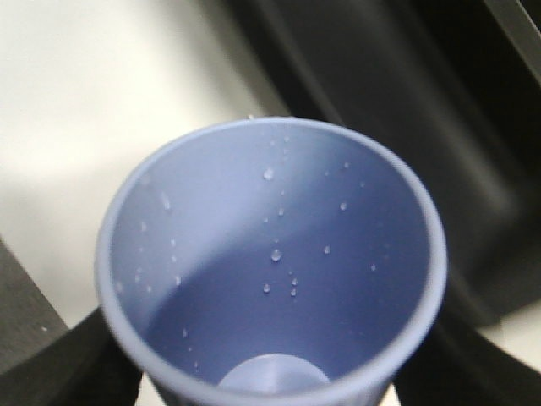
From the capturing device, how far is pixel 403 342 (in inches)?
2.81

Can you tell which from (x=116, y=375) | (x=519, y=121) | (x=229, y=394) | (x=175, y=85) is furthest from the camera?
(x=175, y=85)

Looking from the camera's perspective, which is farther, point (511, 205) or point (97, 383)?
point (511, 205)

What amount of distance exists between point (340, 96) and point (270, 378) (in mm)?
183

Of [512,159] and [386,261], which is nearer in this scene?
[386,261]

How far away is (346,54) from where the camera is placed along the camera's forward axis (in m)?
0.274

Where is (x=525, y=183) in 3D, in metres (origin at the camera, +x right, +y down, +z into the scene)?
(0.171, -0.006, 0.279)

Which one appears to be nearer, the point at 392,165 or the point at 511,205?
the point at 392,165

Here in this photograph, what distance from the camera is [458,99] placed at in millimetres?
277

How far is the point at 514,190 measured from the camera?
0.929 feet

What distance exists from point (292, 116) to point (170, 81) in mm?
132

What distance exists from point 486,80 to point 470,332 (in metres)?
0.233

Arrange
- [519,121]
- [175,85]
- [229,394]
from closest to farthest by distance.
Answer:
[229,394] → [519,121] → [175,85]

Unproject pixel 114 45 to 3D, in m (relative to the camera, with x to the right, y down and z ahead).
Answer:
(-0.125, -0.121, 0.343)

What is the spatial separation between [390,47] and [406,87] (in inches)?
1.09

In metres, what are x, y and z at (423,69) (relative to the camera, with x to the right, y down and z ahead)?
(0.102, -0.081, 0.276)

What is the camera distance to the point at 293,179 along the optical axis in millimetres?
131

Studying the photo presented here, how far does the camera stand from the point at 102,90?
0.350 metres

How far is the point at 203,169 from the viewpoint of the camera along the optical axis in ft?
0.404

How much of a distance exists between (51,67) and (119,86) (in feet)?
0.210

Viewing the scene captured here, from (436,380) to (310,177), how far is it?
0.208 ft

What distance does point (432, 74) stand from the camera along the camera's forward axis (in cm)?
27.6

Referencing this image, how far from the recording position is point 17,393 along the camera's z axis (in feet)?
0.217
